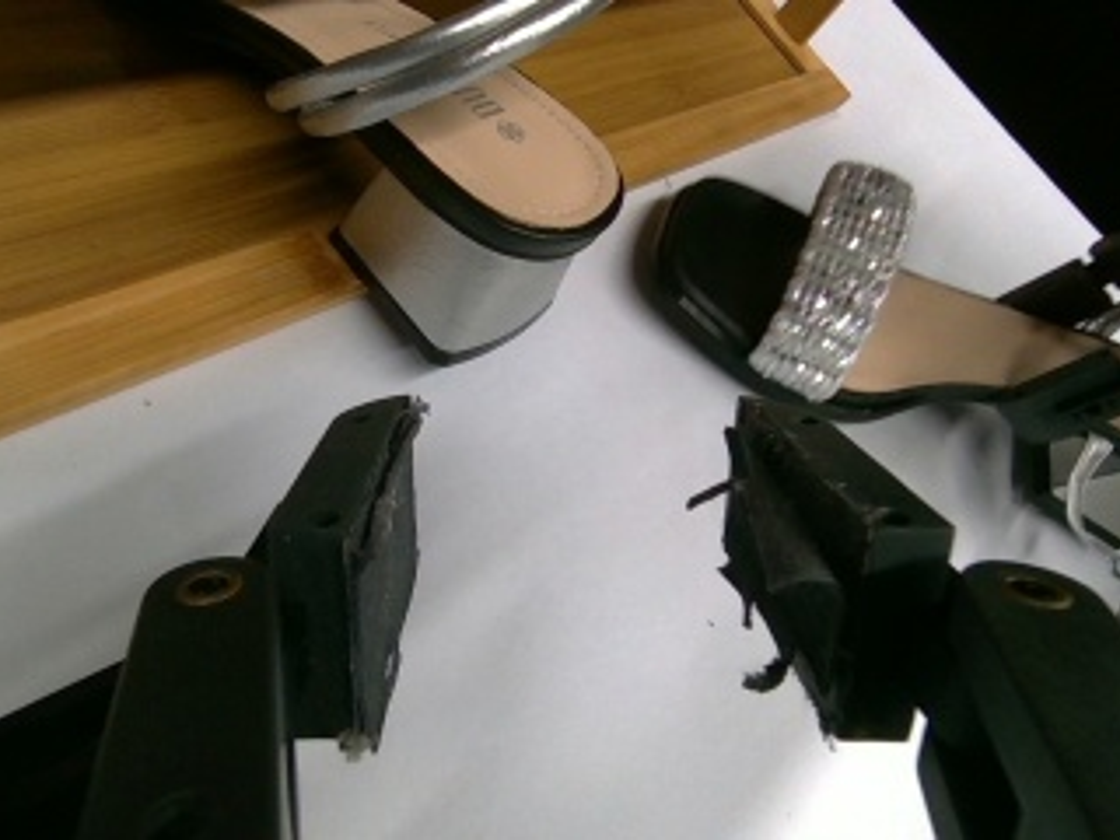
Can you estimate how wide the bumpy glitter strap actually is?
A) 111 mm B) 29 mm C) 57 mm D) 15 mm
B
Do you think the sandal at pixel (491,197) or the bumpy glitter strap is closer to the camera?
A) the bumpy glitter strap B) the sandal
B
